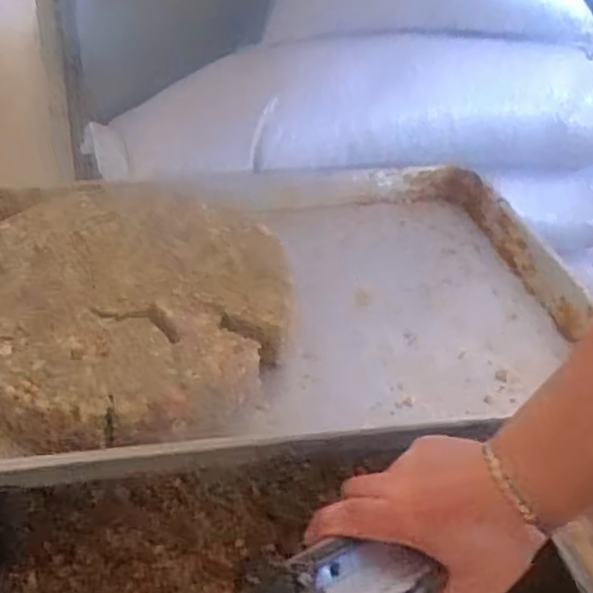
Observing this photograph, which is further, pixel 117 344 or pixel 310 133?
pixel 310 133

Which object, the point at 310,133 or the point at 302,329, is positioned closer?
the point at 302,329

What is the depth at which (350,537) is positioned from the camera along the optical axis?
17.92 inches

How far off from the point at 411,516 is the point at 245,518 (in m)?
0.200

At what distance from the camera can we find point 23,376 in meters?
0.526

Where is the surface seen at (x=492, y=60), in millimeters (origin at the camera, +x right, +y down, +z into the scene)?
(257, -312, 927)

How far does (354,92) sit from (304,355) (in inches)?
15.41

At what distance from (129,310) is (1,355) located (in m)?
0.112

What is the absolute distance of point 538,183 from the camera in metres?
0.989

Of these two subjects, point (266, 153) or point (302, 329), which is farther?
point (266, 153)

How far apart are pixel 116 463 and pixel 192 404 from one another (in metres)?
0.074

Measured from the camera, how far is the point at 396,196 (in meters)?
0.876

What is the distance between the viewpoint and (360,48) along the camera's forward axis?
89.6 centimetres

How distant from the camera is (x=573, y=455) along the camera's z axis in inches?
15.54

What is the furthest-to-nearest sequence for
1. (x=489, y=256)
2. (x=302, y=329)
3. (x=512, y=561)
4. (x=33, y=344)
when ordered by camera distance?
(x=489, y=256) → (x=302, y=329) → (x=33, y=344) → (x=512, y=561)

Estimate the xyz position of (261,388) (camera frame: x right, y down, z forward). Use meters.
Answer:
(-0.032, 0.081, 0.615)

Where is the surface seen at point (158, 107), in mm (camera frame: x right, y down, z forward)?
(-201, -275, 990)

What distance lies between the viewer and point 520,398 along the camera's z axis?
24.41 inches

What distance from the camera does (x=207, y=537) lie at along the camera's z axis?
0.597m

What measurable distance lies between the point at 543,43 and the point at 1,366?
0.807 metres

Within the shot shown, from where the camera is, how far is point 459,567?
45.0cm

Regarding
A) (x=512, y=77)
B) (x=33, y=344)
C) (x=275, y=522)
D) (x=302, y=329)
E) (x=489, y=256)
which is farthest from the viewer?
(x=512, y=77)

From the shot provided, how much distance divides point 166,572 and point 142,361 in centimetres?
18.0
